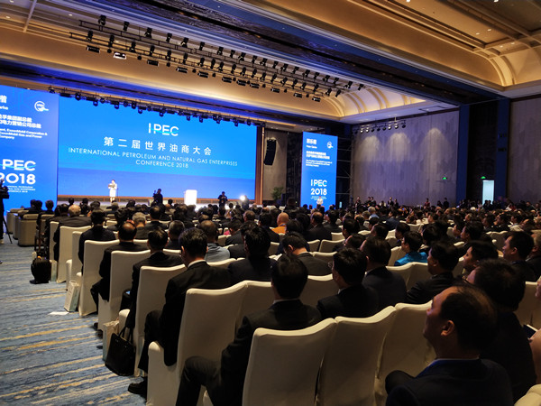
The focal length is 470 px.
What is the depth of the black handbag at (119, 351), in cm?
413.1
